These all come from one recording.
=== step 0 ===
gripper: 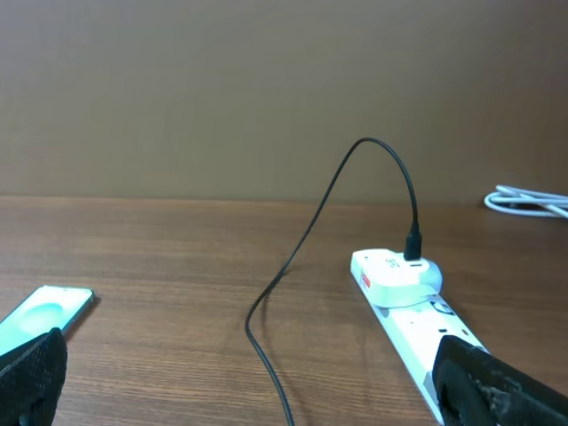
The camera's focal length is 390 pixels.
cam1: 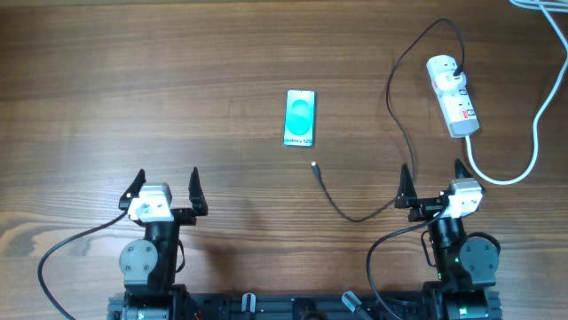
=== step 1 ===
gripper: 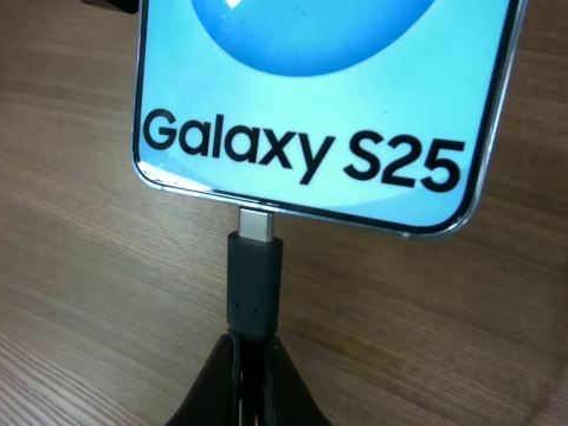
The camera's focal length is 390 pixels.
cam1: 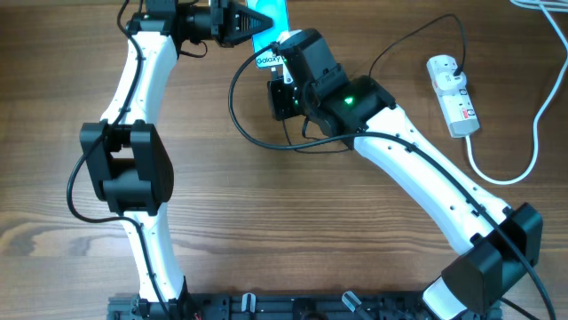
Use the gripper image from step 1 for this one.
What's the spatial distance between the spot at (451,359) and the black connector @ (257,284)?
25.8 centimeters.
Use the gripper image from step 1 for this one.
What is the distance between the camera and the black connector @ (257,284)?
8.7 centimeters.
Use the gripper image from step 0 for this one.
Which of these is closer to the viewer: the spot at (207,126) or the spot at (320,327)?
The spot at (320,327).
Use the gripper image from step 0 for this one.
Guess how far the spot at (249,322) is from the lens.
37.5 centimeters.
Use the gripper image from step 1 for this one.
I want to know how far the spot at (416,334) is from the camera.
29.9 centimeters.
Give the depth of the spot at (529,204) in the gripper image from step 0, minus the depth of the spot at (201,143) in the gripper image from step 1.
55.3 centimeters.
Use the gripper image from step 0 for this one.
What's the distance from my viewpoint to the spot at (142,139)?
60.4 centimeters.
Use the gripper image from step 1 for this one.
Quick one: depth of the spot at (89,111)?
40.7 centimeters.
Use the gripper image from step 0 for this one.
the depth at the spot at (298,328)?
37.2 centimeters.
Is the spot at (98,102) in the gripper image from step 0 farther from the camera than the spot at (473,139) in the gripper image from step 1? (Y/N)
Y.
